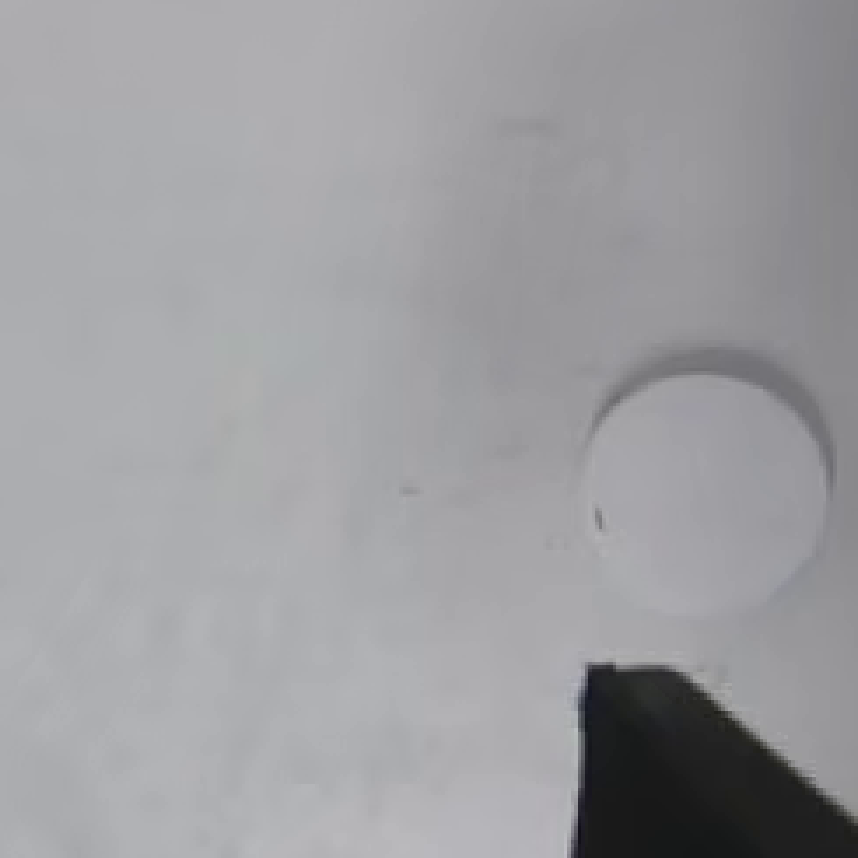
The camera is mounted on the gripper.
Does the white round cap fit in 2 cm of space side to side? Return a boolean. Answer: False
